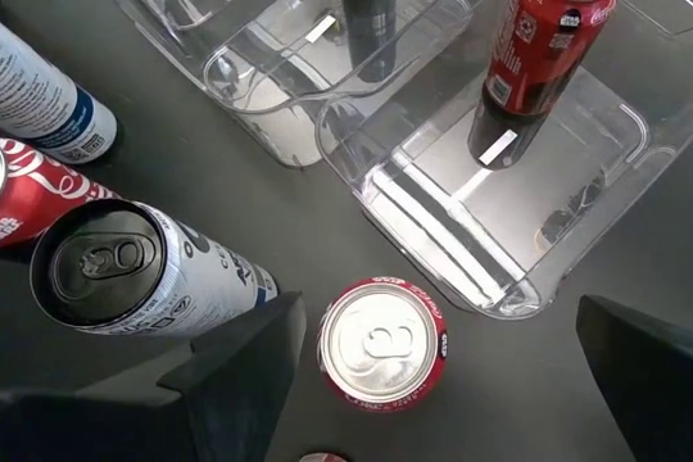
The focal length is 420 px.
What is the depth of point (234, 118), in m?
0.363
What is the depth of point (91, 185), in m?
0.274
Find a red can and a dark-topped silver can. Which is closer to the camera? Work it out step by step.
Red can: pixel (380, 345), depth ≈ 19.3 cm
Dark-topped silver can: pixel (102, 268), depth ≈ 16.8 cm
Comparison: 16.8 < 19.3
Closer to the camera: dark-topped silver can
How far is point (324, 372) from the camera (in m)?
0.195
